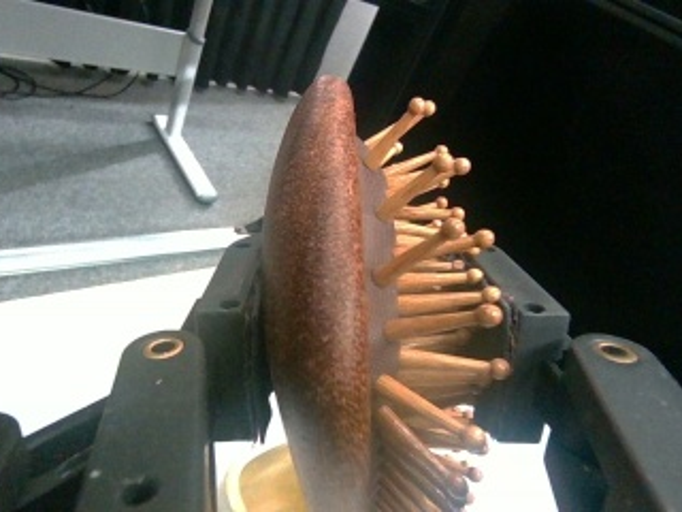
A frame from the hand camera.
* **point x=237, y=105 or point x=440, y=365 nearer camera:** Point x=440, y=365.
* **camera-to-point x=346, y=52 distance:** 250 centimeters.
* **foreground pick, point x=271, y=105 vs point x=563, y=33:** Point x=563, y=33.
* **lens-to-point x=160, y=35 distance:** 144 centimeters.
